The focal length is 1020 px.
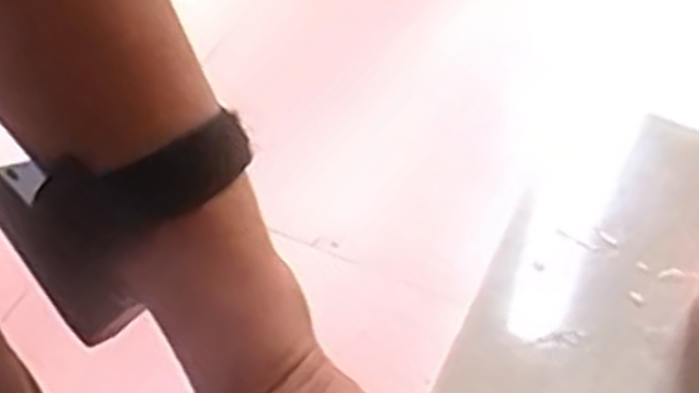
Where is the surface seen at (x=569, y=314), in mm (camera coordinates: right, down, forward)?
(108, 58, 493)

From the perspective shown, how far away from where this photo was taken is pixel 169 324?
1.179 feet

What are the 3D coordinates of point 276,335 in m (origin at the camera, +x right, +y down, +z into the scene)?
(-0.025, 0.048, 0.361)

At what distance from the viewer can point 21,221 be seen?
390 millimetres

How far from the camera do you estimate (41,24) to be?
32.0 cm

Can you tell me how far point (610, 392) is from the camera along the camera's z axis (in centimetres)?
46.5

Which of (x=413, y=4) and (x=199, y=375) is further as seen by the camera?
(x=413, y=4)

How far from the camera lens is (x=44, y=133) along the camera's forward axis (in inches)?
13.29

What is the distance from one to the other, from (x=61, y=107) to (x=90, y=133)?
1.2 cm

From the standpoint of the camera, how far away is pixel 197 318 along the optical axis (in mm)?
356

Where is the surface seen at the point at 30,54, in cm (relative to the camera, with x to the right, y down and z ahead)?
(-9.6, -4.3, 32.5)

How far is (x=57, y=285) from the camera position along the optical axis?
1.268 ft

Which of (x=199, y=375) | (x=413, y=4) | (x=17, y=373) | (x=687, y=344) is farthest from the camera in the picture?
(x=413, y=4)

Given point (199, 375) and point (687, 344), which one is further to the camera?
point (687, 344)

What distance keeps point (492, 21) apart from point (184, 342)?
4.765 feet

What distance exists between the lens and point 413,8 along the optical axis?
177.6cm

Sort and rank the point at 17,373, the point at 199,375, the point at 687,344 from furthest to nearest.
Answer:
1. the point at 17,373
2. the point at 687,344
3. the point at 199,375

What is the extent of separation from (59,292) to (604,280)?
25.9 centimetres

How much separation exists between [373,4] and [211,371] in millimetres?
1498

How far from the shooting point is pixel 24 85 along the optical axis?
33.0 cm

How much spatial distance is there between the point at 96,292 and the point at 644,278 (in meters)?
0.265

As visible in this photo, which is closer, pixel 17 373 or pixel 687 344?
pixel 687 344

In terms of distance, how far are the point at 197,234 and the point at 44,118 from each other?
0.194 feet
